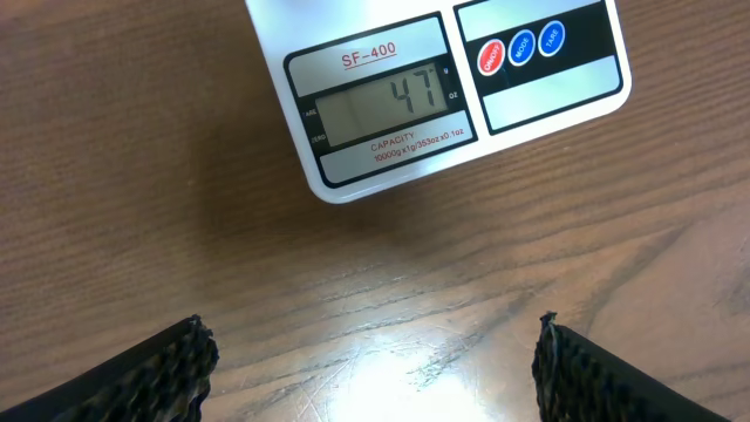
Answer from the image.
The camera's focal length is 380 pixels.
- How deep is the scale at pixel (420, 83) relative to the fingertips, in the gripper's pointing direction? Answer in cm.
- Around 9.1 cm to go.
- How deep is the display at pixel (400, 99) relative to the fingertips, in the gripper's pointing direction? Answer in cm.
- Around 8.7 cm to go.
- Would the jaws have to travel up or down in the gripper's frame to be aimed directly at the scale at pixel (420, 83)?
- For pointing at the scale at pixel (420, 83), the required vertical shift in the gripper's own frame is up.
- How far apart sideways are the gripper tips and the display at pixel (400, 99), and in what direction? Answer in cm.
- Just about 1.0 cm to the right.
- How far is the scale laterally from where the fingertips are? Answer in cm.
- 1.8 cm to the right, roughly.
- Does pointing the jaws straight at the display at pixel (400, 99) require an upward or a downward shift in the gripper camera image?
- Shift up, then it points at the display at pixel (400, 99).
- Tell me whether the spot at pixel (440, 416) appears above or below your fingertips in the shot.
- In the shot, the spot at pixel (440, 416) is below the fingertips.
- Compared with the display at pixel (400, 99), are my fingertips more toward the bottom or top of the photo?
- The fingertips are nearer the bottom of the photo than the display at pixel (400, 99).
